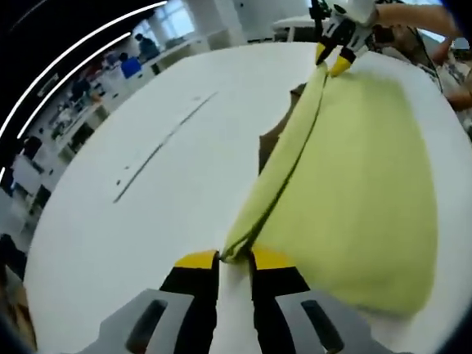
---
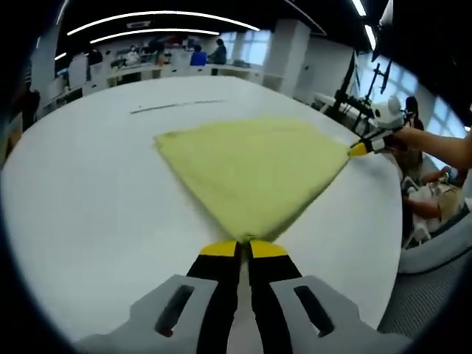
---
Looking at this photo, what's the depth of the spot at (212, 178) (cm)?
17.5

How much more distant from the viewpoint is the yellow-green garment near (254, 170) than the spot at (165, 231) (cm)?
7.6

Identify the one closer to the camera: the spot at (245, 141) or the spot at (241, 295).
spot at (241, 295)

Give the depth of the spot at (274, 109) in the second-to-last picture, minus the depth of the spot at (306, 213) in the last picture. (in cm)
7.1

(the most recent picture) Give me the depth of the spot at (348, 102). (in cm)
61.6

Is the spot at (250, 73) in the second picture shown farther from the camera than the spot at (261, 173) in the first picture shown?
Yes.

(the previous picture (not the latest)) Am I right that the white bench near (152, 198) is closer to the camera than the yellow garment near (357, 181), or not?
No.

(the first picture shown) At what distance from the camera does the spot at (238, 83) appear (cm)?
32.9

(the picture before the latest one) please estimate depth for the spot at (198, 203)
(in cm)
17.8

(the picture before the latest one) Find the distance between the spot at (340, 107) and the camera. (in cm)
19.1

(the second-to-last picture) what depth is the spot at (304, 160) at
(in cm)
16.3

